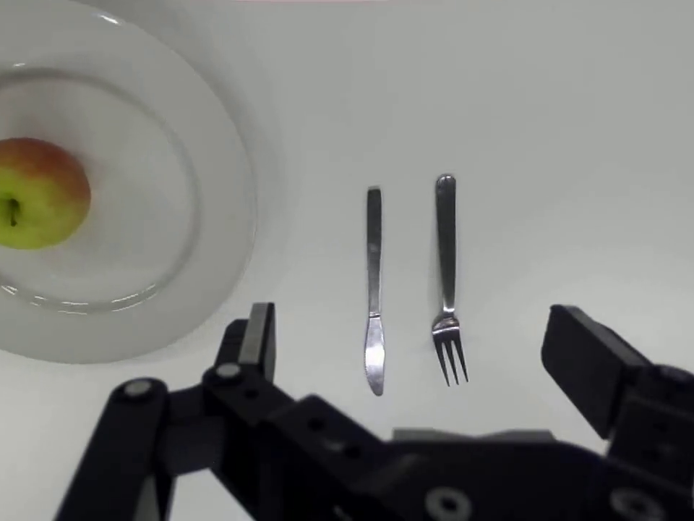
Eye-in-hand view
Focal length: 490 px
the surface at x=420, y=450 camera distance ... 84 millimetres
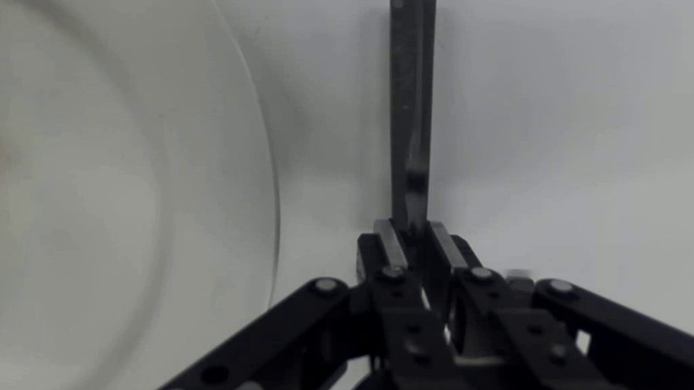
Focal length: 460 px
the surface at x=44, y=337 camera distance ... 167 millimetres
